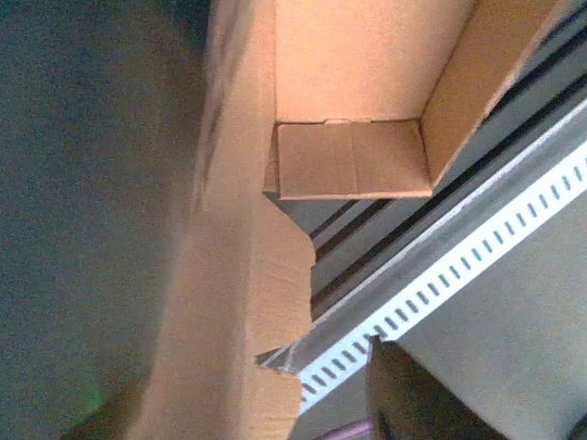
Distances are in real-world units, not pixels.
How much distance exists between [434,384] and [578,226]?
363 millimetres

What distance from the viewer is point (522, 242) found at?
1.159 ft

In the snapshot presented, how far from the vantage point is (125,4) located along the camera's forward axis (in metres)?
0.219

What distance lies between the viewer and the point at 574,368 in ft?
1.430

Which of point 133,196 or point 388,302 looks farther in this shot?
point 388,302

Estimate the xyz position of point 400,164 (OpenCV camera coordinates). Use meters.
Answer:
(0.063, -0.033, 0.251)

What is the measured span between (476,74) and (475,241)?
0.563 feet

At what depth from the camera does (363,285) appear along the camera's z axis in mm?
335

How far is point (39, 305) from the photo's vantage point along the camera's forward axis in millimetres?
278

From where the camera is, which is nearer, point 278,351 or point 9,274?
point 9,274

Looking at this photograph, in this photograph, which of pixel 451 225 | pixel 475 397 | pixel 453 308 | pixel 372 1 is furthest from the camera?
pixel 475 397

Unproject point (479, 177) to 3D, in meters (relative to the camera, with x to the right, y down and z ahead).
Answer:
(0.138, -0.031, 0.317)

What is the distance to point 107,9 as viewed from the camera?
0.217 m

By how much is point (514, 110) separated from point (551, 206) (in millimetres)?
95

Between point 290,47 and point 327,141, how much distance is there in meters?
0.064

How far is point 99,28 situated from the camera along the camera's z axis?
0.723 feet

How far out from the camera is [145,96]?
24.0 cm

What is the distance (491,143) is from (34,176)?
0.994ft

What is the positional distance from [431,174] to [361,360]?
190mm

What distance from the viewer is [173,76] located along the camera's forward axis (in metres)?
0.239

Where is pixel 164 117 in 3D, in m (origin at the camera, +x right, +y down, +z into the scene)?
(-0.076, -0.060, 0.247)

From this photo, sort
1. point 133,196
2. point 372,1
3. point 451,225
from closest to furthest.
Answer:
point 372,1, point 133,196, point 451,225

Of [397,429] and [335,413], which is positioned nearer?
[397,429]
